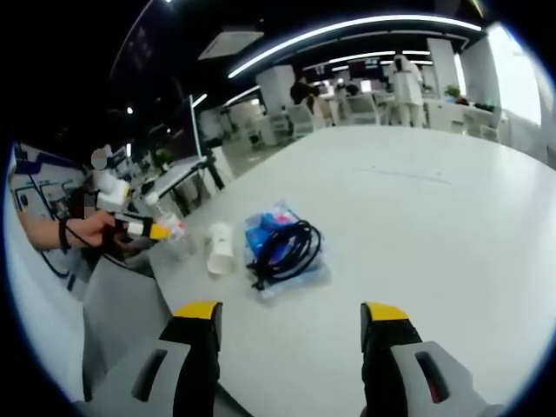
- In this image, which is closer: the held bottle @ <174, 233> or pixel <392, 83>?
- the held bottle @ <174, 233>
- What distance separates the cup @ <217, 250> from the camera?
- 29.5 cm
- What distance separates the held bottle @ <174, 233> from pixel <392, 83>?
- 290.9 cm
